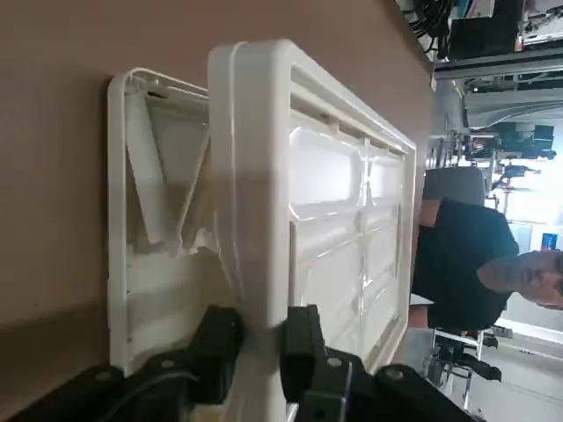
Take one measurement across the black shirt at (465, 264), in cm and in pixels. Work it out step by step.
True size ≈ 45.6 cm
Opposite edges: (457, 328), (473, 205)
Size in pixels = √((473 - 457)² + (328 - 205)²) = 124 px
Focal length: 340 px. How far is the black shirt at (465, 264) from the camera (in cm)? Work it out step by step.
Distance from the camera = focal length · true size / size in pixels = 340 · 45.6 / 124 = 125.0 cm
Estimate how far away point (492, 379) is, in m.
5.599
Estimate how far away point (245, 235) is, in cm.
12.3
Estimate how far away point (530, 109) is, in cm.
536.4
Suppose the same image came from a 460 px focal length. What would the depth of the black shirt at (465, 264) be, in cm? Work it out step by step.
Distance from the camera = focal length · true size / size in pixels = 460 · 45.6 / 124 = 169.2 cm
